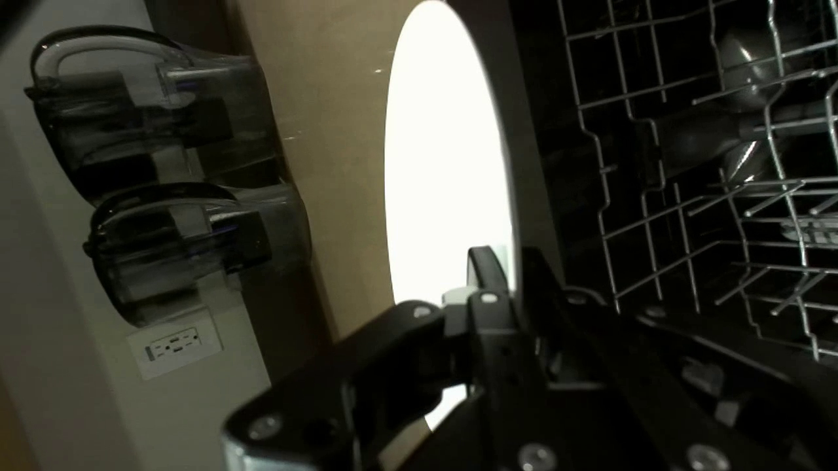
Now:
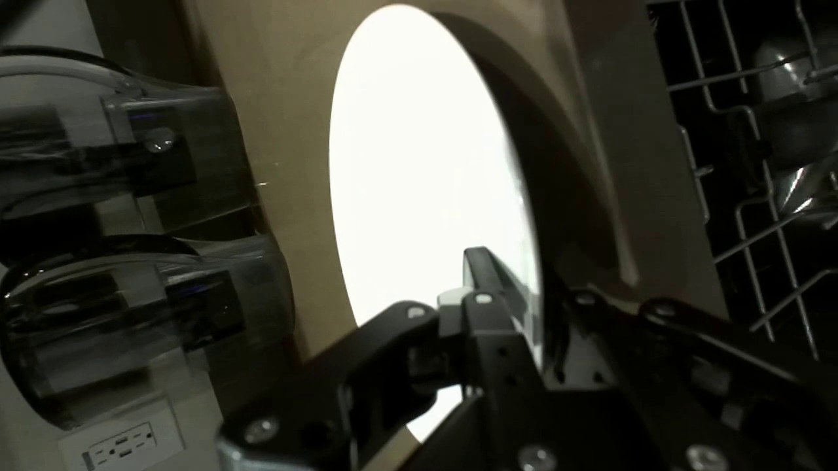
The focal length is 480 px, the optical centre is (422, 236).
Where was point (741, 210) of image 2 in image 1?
[645, 195]
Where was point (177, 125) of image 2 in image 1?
[216, 91]
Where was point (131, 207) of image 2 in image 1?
[180, 156]
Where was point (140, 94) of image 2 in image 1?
[188, 64]
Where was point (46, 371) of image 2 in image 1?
[127, 283]
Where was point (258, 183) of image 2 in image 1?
[282, 138]
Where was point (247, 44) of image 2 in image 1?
[276, 29]
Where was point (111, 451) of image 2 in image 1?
[167, 347]
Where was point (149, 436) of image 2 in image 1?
[195, 337]
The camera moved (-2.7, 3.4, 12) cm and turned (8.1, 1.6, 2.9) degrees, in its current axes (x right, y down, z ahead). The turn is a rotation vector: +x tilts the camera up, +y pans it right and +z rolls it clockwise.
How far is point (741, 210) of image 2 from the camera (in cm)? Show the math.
Match in image 1: (645, 195)
Lens distortion: small
Corrected for the turn = (645, 195) rotated by (-8.1, -1.6, -2.9) degrees = (628, 252)
Parallax in x = 628 - 741 = -113 px
Pixels from centre = 628 - 422 = 206 px
Depth = (focal length × move right - pixels from centre × move ahead) / parallax = (480 × (-2.7) - 206 × 12) / (-113) = (-1296 - 2472) / (-113) = -3768 / (-113) = 33.3 cm
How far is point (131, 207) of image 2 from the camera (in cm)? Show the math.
Match in image 1: (180, 156)
Lens distortion: small
Corrected for the turn = (180, 156) rotated by (-8.1, -1.6, -2.9) degrees = (164, 237)
Parallax in x = 164 - 131 = 33 px
Pixels from centre = 164 - 422 = -258 px
Depth = (focal length × move right - pixels from centre × move ahead) / parallax = (480 × (-2.7) - (-258) × 12) / 33 = (-1296 - (-3096)) / 33 = 1800 / 33 = 54.5 cm
